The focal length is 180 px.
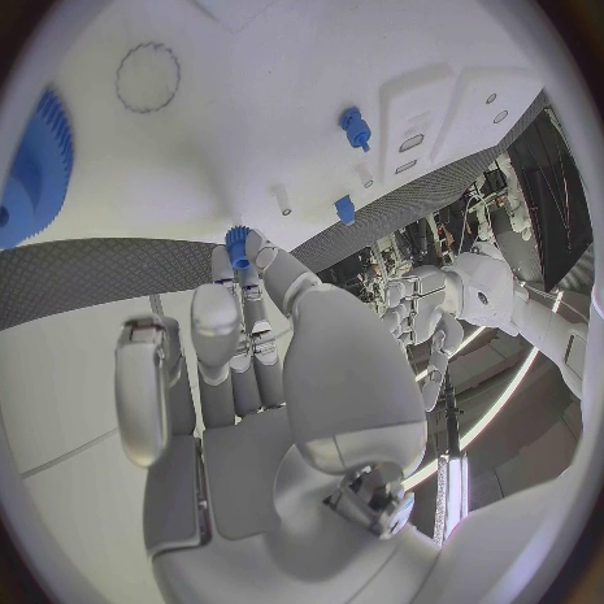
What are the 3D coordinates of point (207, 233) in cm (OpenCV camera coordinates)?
(-8.2, -4.8, 13.4)

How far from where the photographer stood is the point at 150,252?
0.370ft

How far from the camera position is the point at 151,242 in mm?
103

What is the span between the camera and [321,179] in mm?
138

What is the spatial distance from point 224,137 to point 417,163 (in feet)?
0.633

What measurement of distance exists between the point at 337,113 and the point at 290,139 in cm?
3.0

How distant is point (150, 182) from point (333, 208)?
0.189 metres

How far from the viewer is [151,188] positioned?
65 millimetres

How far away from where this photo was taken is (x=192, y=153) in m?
0.064

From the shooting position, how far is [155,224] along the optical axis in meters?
0.088

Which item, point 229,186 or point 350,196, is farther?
point 350,196

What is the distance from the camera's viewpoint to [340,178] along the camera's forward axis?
0.147 metres

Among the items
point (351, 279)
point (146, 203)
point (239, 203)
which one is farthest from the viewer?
point (351, 279)

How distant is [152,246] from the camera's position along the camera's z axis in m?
0.108

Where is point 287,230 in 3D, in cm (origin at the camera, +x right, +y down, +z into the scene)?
(-1.7, -7.2, 21.2)

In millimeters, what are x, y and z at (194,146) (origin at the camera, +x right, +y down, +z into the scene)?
(-50, -60, 61)

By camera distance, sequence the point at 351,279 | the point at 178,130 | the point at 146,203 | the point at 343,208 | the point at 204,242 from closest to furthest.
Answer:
the point at 178,130, the point at 146,203, the point at 204,242, the point at 343,208, the point at 351,279

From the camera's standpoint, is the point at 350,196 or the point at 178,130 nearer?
the point at 178,130

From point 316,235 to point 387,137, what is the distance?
0.189 m

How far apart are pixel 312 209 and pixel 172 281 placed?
7.40 inches

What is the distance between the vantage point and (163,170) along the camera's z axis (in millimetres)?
61

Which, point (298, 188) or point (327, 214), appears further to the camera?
point (327, 214)

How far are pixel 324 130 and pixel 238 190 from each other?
6.4 centimetres
